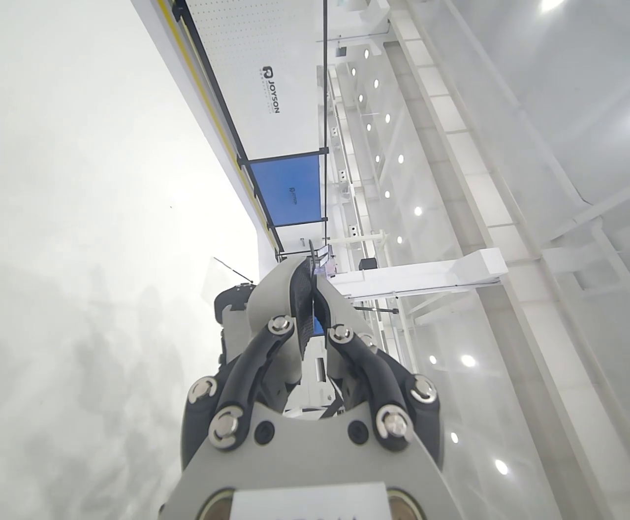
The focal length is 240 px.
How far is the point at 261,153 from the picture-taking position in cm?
235.6

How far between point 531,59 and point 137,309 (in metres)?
4.475

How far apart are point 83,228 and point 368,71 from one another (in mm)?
7384

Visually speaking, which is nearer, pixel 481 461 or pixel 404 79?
pixel 481 461

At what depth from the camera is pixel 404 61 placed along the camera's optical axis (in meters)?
4.681

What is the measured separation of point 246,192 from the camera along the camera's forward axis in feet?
8.597

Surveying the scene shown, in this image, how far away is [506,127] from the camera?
9.938ft

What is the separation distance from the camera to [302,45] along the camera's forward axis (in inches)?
63.59

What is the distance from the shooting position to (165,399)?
252mm

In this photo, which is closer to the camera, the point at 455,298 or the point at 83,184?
the point at 83,184

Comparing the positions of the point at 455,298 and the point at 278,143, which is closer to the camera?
the point at 278,143

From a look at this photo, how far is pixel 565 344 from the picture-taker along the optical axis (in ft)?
8.329

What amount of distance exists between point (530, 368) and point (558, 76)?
3.489 metres

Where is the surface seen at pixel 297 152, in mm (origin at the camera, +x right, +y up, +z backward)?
(-160, 1309, -2366)

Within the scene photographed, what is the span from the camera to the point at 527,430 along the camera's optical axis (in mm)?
2888

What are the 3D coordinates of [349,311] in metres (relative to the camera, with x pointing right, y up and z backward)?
(0.018, -0.018, -0.106)

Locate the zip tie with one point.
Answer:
[313,250]

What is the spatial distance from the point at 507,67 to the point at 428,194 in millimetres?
1992
